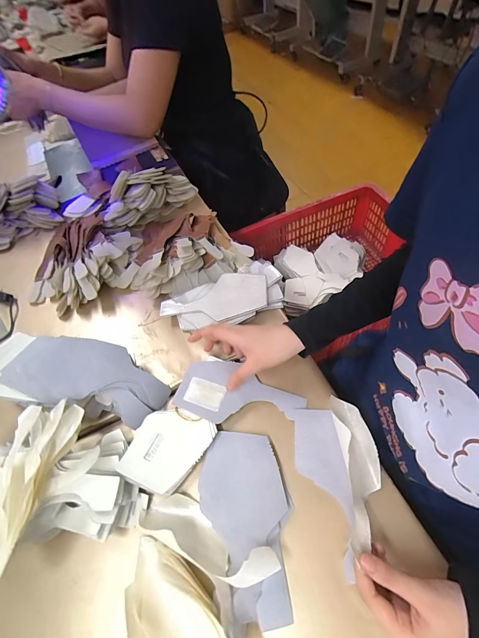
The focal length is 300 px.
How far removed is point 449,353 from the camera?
0.238 m

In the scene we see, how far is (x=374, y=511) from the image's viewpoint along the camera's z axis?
1.152 ft

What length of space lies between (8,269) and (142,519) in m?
0.638

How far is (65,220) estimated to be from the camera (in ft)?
2.271

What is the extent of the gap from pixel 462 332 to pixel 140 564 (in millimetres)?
404

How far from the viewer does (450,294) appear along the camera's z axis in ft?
0.732

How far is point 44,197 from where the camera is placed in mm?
691

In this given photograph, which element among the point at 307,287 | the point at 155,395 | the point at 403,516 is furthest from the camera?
the point at 307,287

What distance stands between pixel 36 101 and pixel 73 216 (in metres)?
0.246

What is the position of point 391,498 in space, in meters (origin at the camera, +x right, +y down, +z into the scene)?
(0.180, 0.212, 0.354)

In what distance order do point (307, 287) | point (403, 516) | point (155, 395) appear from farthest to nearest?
point (307, 287) > point (155, 395) > point (403, 516)

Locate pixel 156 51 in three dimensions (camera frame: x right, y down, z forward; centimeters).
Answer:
(-15.7, -50.8, 57.0)

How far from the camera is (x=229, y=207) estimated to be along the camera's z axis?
95.7 cm

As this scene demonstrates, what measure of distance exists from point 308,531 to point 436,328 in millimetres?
274

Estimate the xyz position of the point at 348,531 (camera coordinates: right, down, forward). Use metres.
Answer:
(0.126, 0.245, 0.346)

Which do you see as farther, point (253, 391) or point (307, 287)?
point (307, 287)

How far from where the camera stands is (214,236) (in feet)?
1.928

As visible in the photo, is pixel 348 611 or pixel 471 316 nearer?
pixel 471 316

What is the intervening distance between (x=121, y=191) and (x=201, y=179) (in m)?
0.329

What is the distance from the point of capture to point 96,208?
2.208ft

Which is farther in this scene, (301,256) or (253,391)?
(301,256)

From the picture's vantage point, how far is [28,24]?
1697 mm

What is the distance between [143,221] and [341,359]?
505 millimetres
